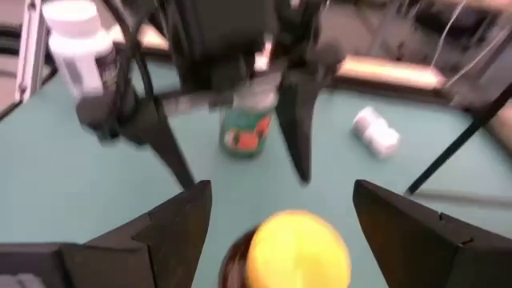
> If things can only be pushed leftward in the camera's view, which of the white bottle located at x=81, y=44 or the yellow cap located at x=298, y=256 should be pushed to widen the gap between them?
the white bottle
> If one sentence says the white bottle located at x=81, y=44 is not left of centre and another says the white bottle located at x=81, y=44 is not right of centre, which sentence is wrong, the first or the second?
the first
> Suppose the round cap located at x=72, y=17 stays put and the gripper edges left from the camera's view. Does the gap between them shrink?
yes
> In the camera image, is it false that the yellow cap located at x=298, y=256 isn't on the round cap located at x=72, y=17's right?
yes
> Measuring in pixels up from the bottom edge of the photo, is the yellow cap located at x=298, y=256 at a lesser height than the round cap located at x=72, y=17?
yes
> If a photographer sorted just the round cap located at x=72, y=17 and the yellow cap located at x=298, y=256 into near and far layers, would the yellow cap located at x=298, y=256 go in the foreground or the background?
the foreground
